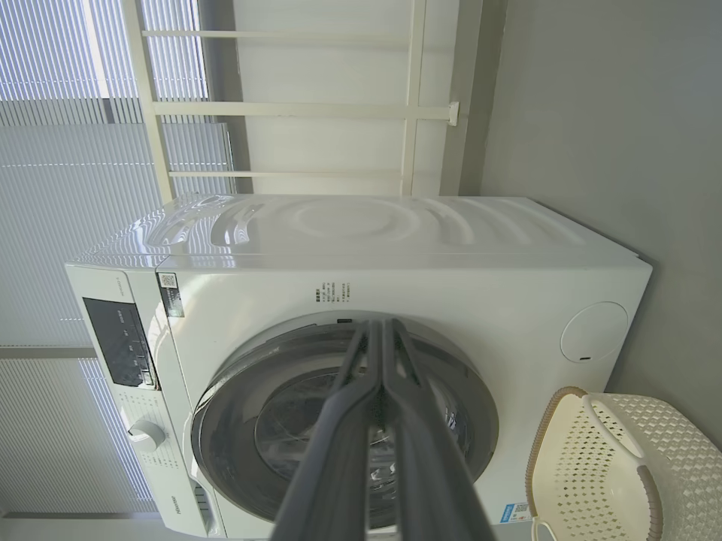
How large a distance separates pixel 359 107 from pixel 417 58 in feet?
0.690

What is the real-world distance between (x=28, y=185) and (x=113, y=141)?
359 mm

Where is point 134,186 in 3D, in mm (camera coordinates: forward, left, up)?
(1283, 783, 289)

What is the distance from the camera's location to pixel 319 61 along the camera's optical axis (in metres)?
1.050

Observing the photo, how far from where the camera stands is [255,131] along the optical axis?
111.7 cm

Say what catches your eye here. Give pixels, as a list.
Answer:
- washing machine (416, 247)
- basket (671, 466)

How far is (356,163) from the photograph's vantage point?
1157 millimetres

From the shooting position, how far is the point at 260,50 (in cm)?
103.3

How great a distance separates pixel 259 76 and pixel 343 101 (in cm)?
24.7

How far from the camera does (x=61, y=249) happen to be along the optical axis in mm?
1365

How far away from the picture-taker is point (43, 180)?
1.264 m

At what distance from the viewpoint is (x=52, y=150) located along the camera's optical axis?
122.6 cm

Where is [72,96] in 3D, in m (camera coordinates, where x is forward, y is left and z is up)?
(1.159, 0.915, 0.552)

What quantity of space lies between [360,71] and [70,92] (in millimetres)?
921

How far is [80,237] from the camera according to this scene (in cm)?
135.2
